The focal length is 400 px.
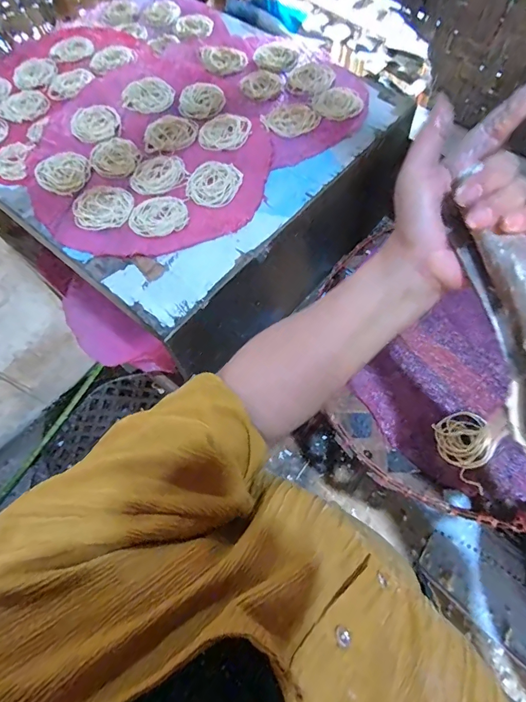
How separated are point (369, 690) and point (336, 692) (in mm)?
23

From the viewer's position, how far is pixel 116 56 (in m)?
0.673

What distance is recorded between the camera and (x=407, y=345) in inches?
18.23

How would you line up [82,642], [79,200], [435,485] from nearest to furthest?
[82,642] → [435,485] → [79,200]

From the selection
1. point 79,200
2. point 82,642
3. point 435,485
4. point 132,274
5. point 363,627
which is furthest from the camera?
point 79,200

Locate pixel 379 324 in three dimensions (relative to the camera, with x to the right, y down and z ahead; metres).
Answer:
(0.086, -0.020, 0.294)

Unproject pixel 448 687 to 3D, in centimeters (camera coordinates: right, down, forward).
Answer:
(11.6, 21.1, 24.9)

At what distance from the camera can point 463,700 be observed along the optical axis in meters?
0.251

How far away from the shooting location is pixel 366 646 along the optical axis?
0.242 m

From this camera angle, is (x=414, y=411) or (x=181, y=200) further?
(x=181, y=200)

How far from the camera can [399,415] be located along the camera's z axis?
0.434 meters

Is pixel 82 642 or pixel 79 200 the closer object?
pixel 82 642

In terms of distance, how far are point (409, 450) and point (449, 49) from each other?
73.4cm

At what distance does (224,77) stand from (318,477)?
64.4 cm

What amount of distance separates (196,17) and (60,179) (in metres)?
0.428

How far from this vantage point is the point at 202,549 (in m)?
0.234

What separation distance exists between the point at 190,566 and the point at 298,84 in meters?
0.676

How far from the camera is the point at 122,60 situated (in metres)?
0.672

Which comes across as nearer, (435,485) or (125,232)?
(435,485)

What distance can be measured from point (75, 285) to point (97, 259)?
0.300 meters

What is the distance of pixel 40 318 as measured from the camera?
1.191 m

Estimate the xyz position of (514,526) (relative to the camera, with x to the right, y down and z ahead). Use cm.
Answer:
(24.0, 16.7, 37.4)

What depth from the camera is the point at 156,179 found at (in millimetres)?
558
